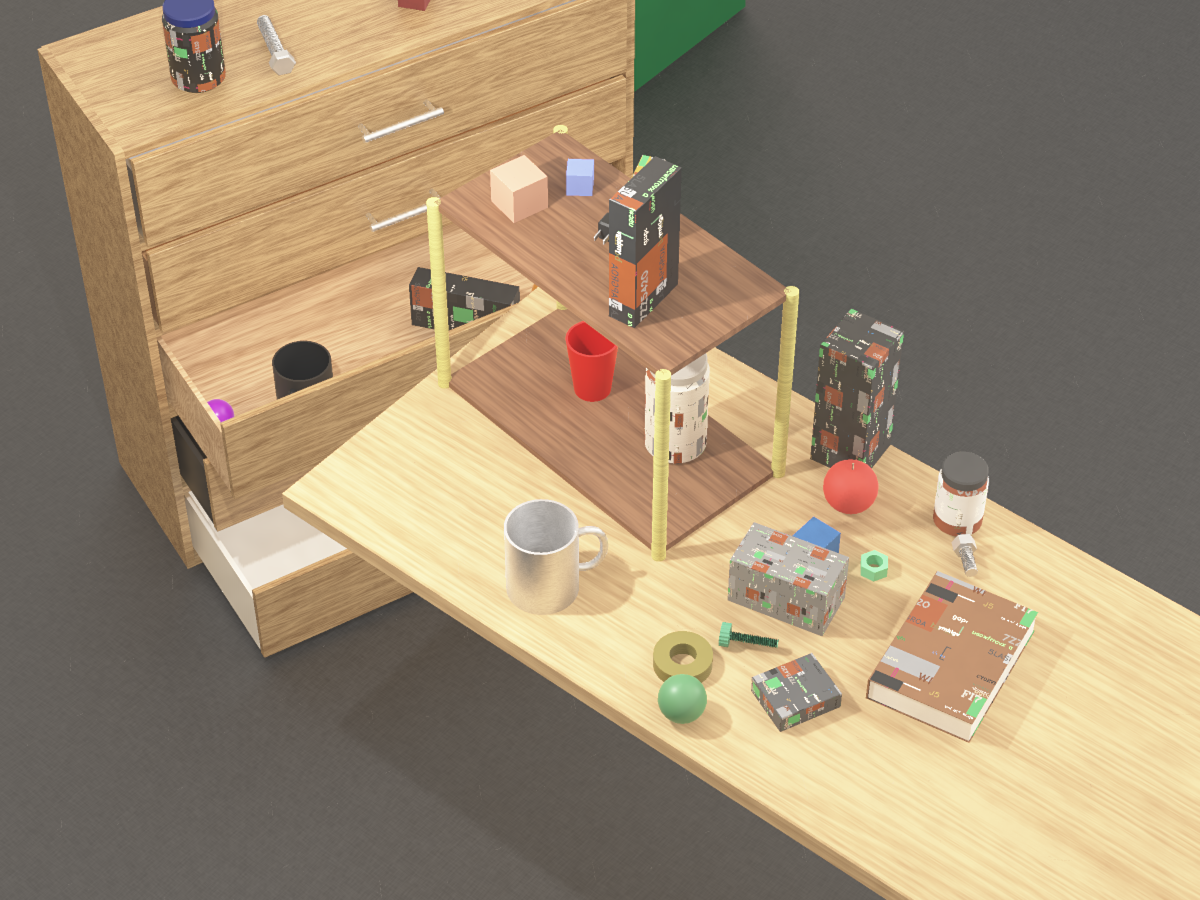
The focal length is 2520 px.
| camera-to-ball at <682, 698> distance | 2.86 m |
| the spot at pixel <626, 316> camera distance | 2.90 m |
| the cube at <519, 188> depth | 3.00 m |
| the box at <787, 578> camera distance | 2.95 m |
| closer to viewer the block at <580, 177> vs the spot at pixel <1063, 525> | the block at <580, 177> |
